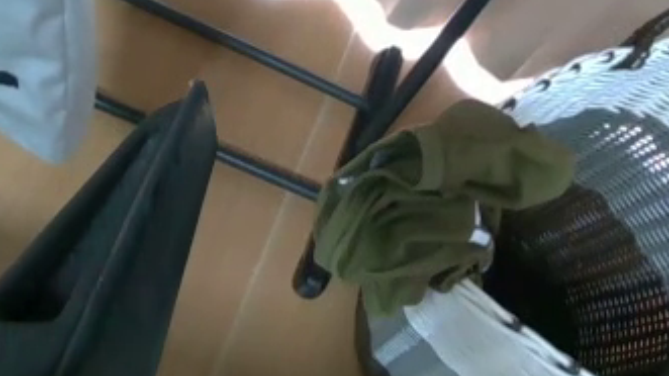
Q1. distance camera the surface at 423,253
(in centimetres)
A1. 39

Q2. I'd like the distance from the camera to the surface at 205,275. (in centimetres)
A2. 78

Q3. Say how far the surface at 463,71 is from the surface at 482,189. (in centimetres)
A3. 66

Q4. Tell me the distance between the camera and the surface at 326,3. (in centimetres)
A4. 95

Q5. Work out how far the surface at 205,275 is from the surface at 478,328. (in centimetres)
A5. 43

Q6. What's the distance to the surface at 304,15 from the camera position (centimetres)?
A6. 93

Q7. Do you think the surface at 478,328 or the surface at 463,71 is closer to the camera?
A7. surface at 478,328

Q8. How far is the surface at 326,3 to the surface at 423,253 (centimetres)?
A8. 64

